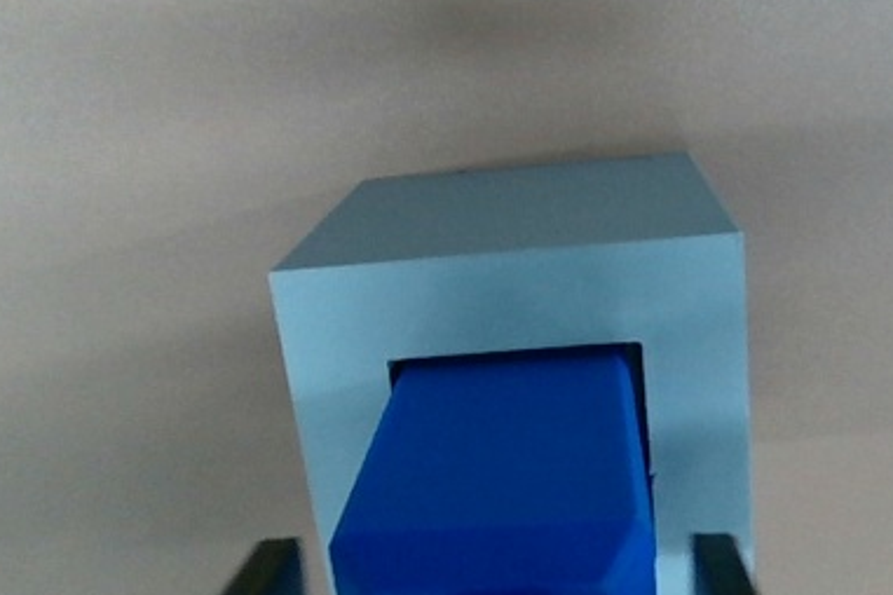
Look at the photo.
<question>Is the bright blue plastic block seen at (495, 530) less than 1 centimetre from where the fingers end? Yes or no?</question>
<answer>no</answer>
